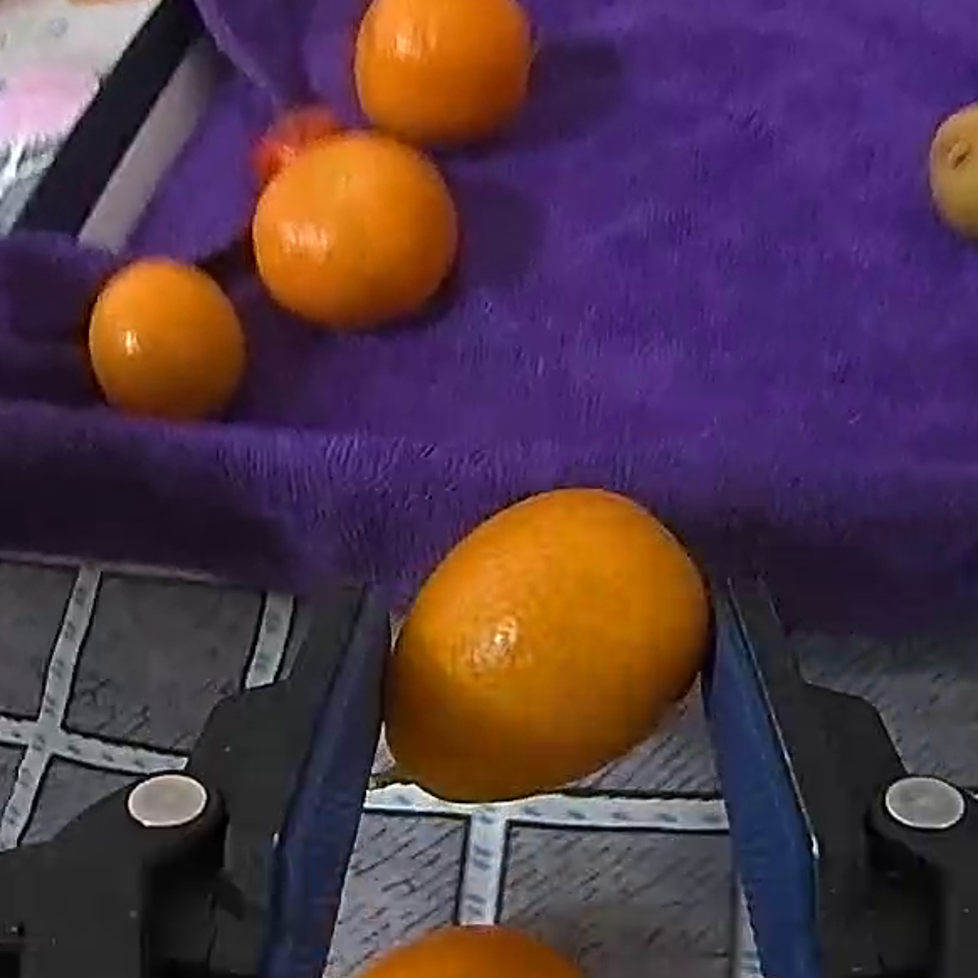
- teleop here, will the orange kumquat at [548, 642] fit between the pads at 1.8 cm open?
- No.
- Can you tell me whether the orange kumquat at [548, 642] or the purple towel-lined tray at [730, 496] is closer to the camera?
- The orange kumquat.
